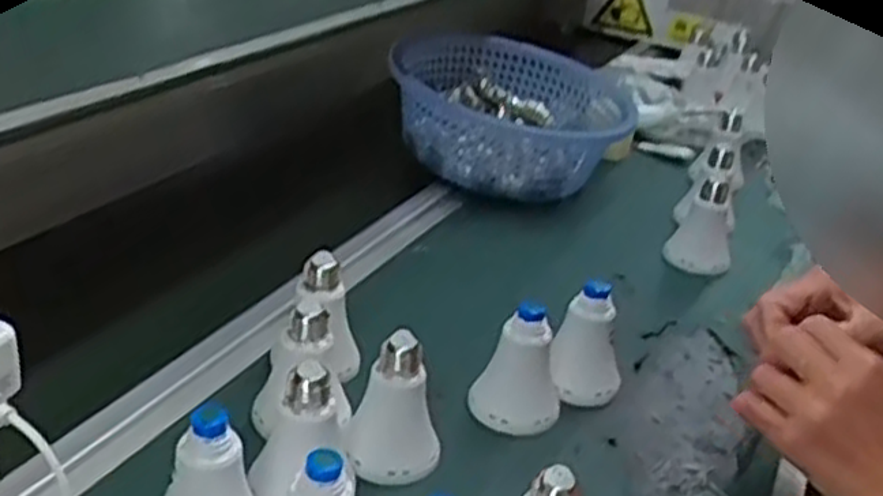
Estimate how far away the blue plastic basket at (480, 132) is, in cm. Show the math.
Endpoints: (387, 63), (636, 126)
Physical size ≈ 29.5 cm
Size in the image = √((636 − 387)² + (126 − 63)²) = 257 px
Focal length ≈ 940 px
Depth = focal length × physical size / size in the image = 940 × 29.5 / 257 = 107.9 cm
